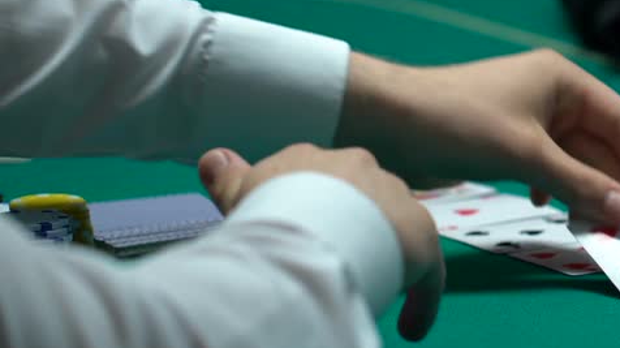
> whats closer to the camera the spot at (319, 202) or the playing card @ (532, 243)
the spot at (319, 202)
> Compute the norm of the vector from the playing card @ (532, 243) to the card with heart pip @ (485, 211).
54 mm
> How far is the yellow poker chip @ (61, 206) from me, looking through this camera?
699 mm
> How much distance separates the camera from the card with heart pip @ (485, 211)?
798 mm
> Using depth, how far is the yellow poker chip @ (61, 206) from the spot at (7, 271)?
223 mm
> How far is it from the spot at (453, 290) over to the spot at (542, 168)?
63 mm
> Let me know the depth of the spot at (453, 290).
697 mm
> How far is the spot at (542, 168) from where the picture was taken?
687 mm
